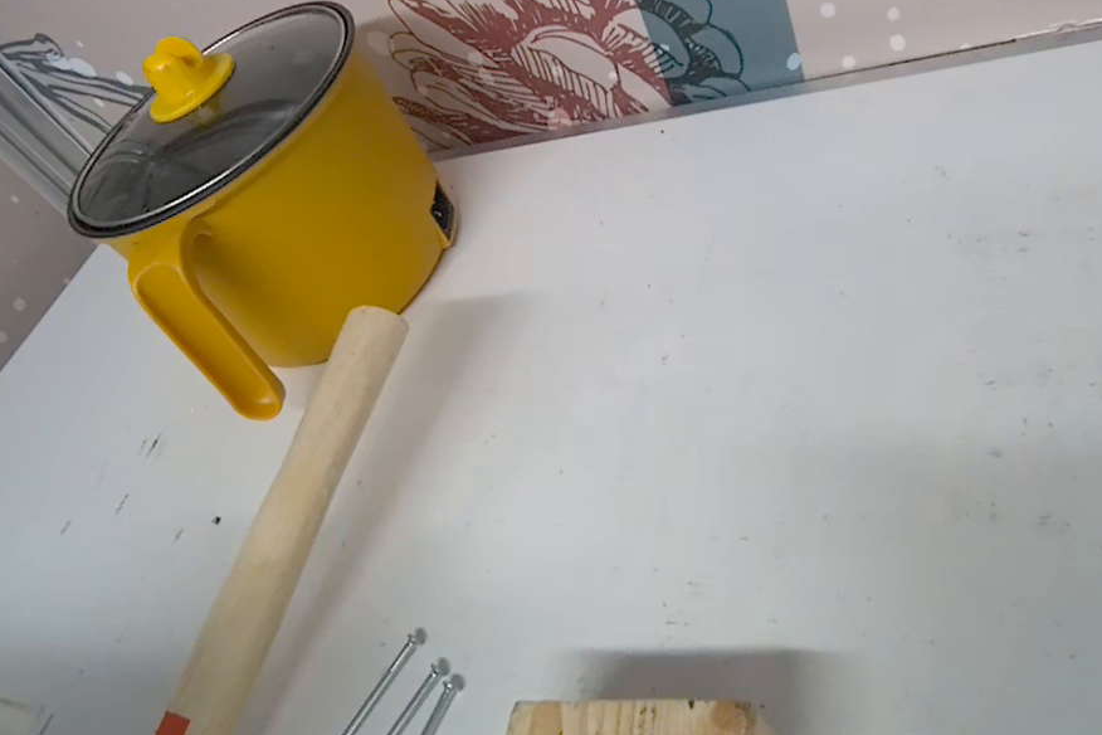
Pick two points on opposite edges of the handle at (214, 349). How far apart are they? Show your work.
Physical span ≈ 9.0 cm
Edge pixels: (157, 253), (256, 419)
Apparent span = √((256 - 157)² + (419 - 253)²) = 193 px
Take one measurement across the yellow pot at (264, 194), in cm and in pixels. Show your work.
Physical span ≈ 15.5 cm
Edge pixels: (137, 299), (384, 88)
Apparent span = √((384 - 137)² + (299 - 88)²) = 325 px
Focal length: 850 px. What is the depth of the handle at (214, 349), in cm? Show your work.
Distance from the camera = focal length × physical span / apparent span = 850 × 9.0 / 193 = 39.6 cm
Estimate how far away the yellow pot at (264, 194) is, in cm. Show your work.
Distance from the camera = focal length × physical span / apparent span = 850 × 15.5 / 325 = 40.5 cm
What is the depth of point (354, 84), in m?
0.434
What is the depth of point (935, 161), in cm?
40.0
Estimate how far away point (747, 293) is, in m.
0.395
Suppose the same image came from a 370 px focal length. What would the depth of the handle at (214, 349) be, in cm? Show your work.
Distance from the camera = focal length × physical span / apparent span = 370 × 9.0 / 193 = 17.3 cm
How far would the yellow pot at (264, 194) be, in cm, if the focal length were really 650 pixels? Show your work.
Distance from the camera = focal length × physical span / apparent span = 650 × 15.5 / 325 = 31.0 cm
